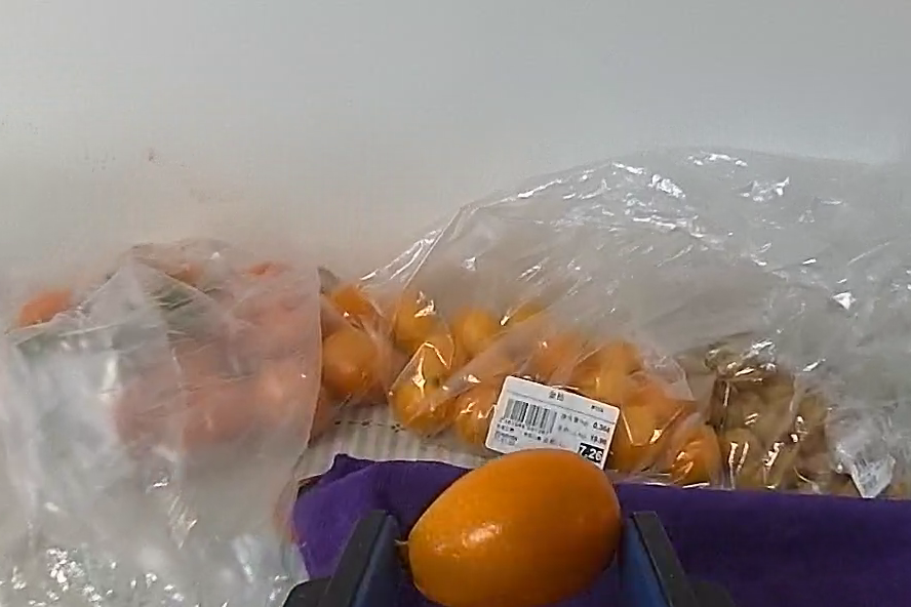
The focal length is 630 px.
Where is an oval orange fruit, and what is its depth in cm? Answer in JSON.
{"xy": [516, 533], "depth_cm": 10.5}
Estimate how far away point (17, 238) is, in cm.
33.9
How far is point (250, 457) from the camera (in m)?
0.235
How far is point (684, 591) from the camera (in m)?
0.090
